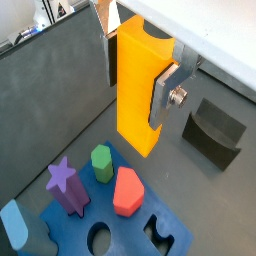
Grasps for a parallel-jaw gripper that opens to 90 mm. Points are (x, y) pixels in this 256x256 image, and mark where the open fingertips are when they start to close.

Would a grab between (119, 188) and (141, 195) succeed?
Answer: No

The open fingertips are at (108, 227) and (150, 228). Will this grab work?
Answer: No

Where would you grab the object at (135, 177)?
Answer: [[109, 195], [148, 195]]

